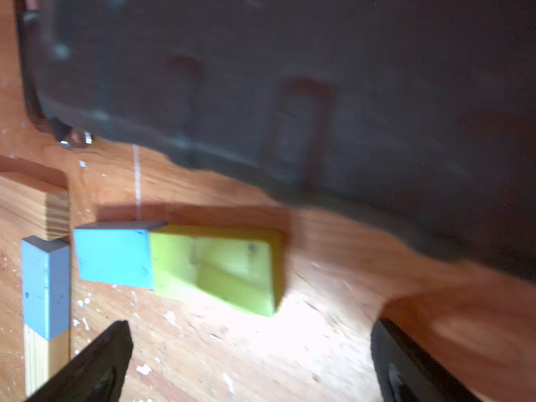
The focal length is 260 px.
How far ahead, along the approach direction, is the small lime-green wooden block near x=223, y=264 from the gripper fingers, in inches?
0.8
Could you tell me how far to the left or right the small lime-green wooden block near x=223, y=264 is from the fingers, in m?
left 0.013
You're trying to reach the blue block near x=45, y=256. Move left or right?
left
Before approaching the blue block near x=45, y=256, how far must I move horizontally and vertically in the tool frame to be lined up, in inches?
left 5.2; down 0.8
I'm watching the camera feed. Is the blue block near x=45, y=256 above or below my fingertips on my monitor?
Above
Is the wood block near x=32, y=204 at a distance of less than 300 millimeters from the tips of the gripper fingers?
Yes
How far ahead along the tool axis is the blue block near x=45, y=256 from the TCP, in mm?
64
